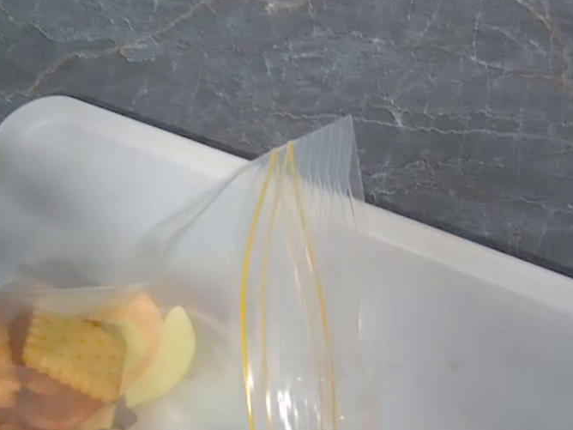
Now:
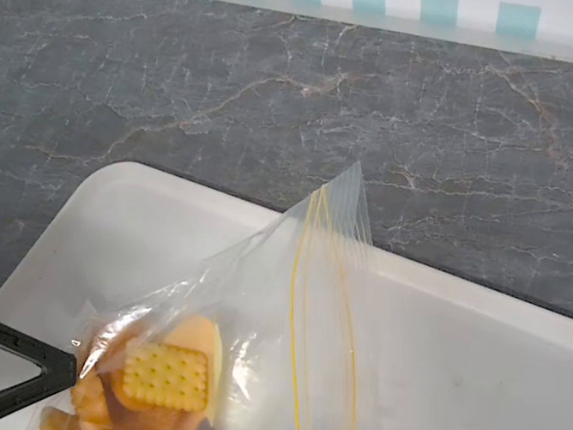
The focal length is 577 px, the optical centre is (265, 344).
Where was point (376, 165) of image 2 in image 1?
[356, 97]
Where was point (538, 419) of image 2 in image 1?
[552, 408]
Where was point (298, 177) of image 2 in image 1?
[263, 113]
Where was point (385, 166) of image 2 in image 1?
[367, 99]
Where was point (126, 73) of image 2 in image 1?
out of view
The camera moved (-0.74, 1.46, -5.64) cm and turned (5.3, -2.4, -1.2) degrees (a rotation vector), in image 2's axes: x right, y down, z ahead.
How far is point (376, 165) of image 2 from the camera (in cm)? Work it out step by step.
In image 1: (356, 97)
Lens distortion: small, but non-square pixels can throw off triangulation
Estimated depth ≈ 38.9 cm
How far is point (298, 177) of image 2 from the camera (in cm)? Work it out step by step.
In image 1: (263, 113)
Lens distortion: small, but non-square pixels can throw off triangulation
Estimated depth ≈ 39.9 cm
